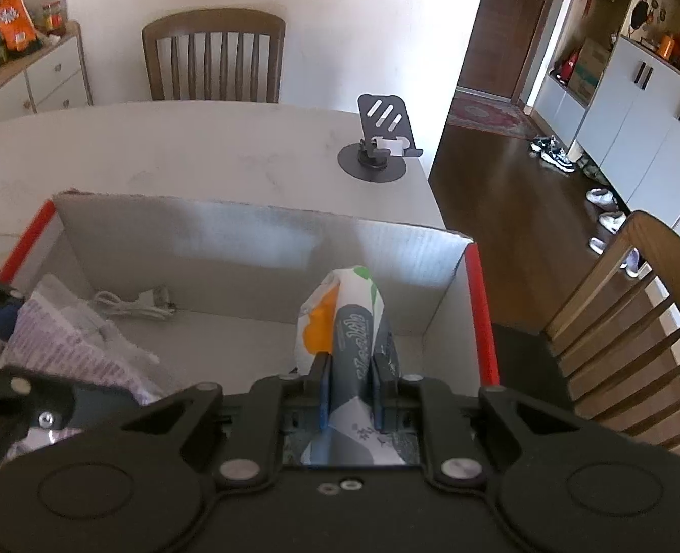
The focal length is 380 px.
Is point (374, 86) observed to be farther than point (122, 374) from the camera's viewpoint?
Yes

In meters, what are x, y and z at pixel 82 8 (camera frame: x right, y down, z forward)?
(-0.873, -0.884, 0.783)

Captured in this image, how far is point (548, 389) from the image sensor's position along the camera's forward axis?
60.8 centimetres

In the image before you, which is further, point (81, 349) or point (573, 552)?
point (81, 349)

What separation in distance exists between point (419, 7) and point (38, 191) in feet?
3.535

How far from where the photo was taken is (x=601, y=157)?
5.829ft

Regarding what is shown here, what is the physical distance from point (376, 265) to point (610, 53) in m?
2.436

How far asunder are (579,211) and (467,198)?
0.747 m

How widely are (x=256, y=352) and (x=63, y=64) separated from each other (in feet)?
4.089

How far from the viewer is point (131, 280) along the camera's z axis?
0.839 ft

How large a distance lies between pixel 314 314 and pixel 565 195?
2.235 metres

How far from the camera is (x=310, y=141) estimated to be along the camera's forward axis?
18.03 inches

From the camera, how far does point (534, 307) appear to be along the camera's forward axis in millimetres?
1331

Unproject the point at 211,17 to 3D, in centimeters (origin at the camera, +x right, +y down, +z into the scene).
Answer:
(-38.7, -76.0, 87.1)

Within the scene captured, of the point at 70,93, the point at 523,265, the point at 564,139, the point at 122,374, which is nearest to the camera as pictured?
the point at 122,374

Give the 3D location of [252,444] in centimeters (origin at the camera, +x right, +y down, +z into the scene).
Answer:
(-1.7, 3.2, 6.5)

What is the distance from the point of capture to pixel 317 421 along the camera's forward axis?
0.098 m

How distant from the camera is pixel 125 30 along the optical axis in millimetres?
890

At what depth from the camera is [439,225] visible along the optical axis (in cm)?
38.4

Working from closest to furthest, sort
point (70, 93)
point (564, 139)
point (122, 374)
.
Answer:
point (122, 374) < point (70, 93) < point (564, 139)

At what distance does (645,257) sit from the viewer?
0.458m

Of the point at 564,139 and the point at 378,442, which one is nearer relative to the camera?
the point at 378,442

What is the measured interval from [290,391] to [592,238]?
2.021 meters
